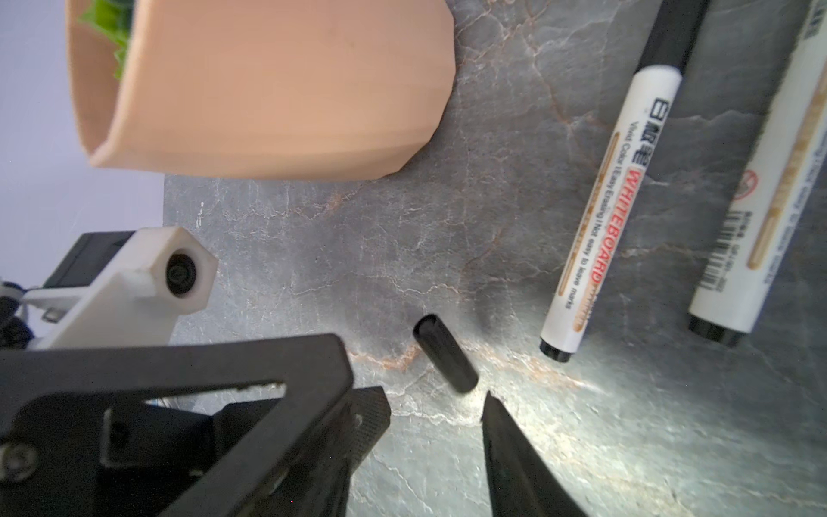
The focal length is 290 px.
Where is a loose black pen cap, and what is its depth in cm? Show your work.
Position in the image: (445, 360)
Endpoints: (433, 364), (459, 345)
Size in the image = sqrt((459 - 433)^2 + (364 - 345)^2) = 32 px
True size: about 1.7 cm
Distance from the camera = focal length * true size / size in the image = 290 * 1.7 / 32 = 15.4 cm
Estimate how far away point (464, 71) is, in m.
0.15
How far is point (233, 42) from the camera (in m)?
0.06
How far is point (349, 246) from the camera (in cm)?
20.4
